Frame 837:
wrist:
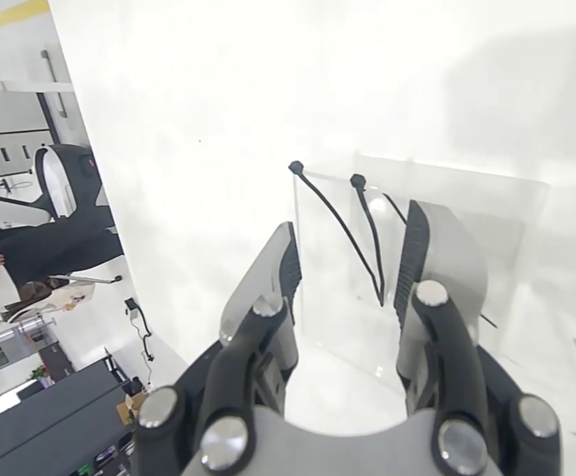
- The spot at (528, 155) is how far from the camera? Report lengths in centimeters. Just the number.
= 10
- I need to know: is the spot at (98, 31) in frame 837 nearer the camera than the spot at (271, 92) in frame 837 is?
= nope
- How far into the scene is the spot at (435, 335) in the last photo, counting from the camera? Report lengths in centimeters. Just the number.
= 7
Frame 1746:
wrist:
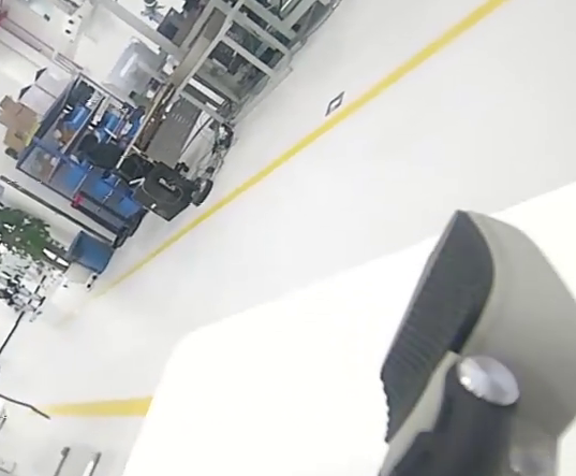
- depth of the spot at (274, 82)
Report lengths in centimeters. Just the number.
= 401
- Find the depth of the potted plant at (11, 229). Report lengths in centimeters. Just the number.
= 541
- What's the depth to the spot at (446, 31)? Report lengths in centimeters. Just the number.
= 214
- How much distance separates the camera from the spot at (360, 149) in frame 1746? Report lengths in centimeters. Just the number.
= 219
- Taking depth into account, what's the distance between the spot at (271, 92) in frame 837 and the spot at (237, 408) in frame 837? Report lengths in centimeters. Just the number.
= 17
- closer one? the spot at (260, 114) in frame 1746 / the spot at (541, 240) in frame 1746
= spot at (541, 240) in frame 1746
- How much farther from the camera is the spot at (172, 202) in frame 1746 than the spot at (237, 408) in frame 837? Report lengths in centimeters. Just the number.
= 409
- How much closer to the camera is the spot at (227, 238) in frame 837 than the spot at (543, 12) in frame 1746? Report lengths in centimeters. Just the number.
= 143
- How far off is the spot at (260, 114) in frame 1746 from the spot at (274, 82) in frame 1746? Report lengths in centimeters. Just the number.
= 37
